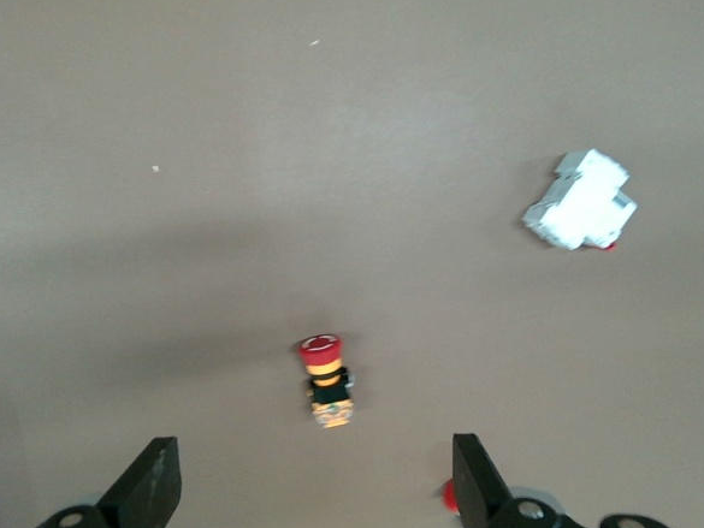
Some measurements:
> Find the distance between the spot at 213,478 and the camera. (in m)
0.432 metres
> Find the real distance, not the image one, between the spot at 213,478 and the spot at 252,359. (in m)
0.124 metres
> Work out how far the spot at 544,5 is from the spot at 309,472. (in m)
0.468 metres
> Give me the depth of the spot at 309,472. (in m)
0.443 metres
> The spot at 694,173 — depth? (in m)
0.436 metres
